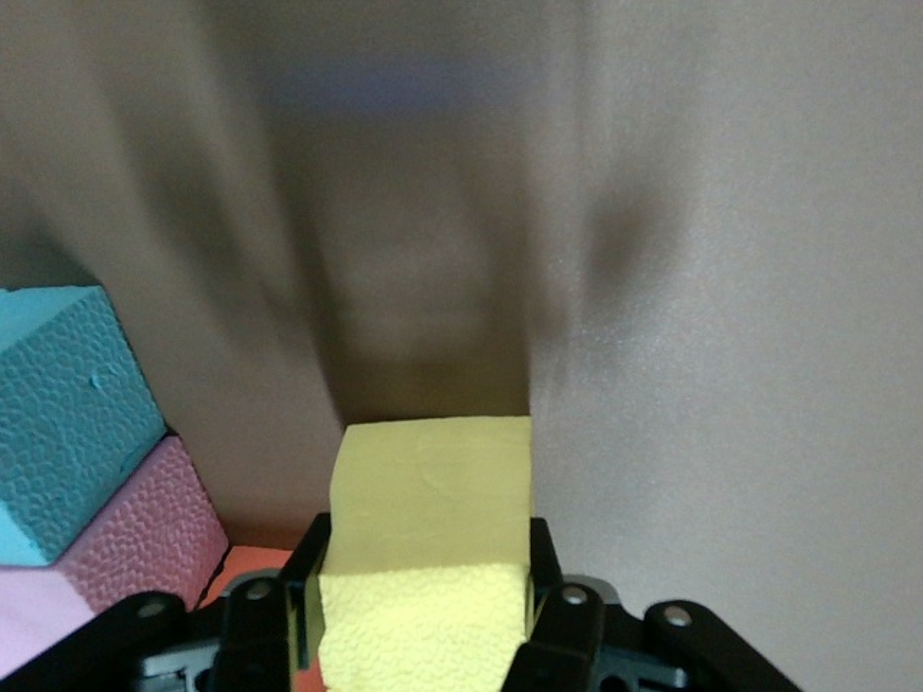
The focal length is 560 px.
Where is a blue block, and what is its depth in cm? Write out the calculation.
Pixel: (81, 418)
Endpoints: (82, 287), (82, 529)
Size in pixels = 529 − 287 = 242 px
Real size ≈ 7.3 cm
Depth = focal length × real size ÷ size in pixels = 560 × 7.3 ÷ 242 = 16.9 cm
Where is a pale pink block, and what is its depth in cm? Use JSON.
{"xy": [155, 539], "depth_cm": 19.0}
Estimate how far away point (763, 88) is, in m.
0.123
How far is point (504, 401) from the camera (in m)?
0.177
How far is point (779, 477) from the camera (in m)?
0.180
